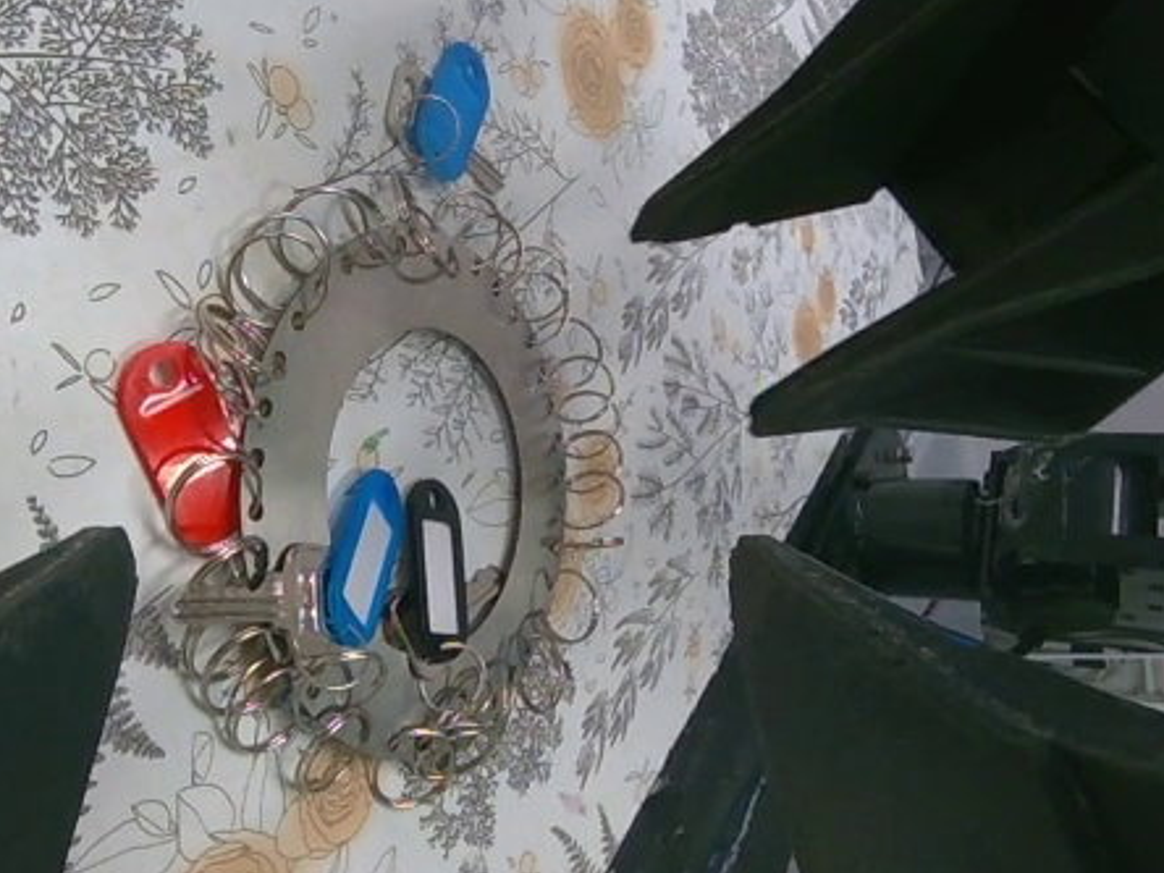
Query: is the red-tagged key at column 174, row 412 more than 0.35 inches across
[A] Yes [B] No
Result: [A]
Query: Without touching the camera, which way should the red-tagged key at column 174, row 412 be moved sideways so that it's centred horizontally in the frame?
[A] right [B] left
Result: [A]
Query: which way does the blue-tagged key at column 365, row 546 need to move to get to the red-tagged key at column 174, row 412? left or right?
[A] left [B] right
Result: [A]
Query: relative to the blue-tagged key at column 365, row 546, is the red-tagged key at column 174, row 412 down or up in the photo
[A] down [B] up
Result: [B]
